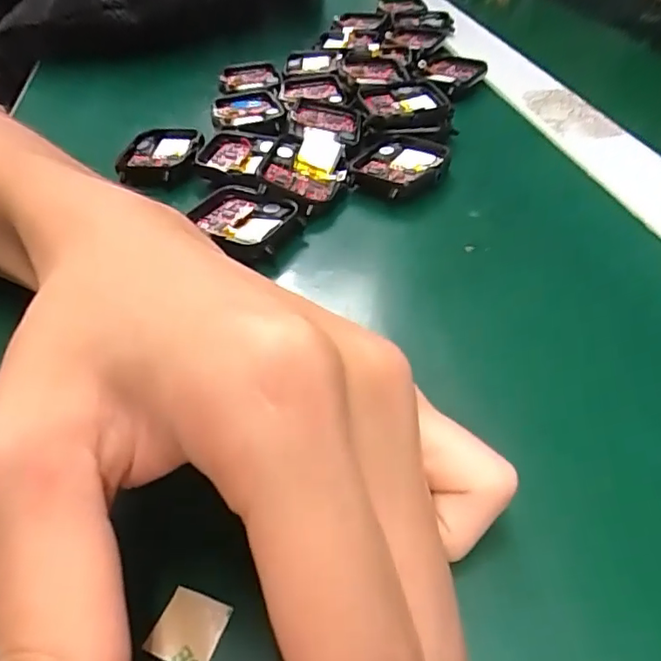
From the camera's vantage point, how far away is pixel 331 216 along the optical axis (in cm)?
25.1

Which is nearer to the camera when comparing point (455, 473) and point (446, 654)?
point (446, 654)

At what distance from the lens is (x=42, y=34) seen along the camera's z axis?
1.378 ft

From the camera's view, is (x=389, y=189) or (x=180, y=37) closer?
(x=389, y=189)

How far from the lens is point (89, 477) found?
0.329 feet

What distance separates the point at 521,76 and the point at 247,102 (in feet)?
0.557

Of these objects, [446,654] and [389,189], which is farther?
[389,189]

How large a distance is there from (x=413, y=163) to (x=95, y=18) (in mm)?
275

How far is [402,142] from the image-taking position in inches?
10.81

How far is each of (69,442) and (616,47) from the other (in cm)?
130.2

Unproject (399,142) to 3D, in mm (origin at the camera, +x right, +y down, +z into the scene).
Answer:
(34, -92, 274)

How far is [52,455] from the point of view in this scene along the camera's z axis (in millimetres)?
99

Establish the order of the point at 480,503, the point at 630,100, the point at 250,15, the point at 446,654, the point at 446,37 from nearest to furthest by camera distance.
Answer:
the point at 446,654, the point at 480,503, the point at 446,37, the point at 250,15, the point at 630,100

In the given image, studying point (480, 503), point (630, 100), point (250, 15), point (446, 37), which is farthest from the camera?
point (630, 100)

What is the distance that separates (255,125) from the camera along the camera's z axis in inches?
12.03

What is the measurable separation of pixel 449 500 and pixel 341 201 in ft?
0.515

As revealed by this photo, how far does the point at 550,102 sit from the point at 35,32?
0.373 meters

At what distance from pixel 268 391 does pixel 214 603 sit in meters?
0.075

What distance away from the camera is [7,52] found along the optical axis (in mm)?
450

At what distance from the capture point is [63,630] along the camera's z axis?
0.086 metres

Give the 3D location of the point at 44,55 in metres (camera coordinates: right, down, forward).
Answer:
(-0.224, -0.215, 0.439)

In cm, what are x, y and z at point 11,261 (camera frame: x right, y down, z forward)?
(-10.2, -2.2, 18.0)

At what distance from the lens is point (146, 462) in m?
0.104
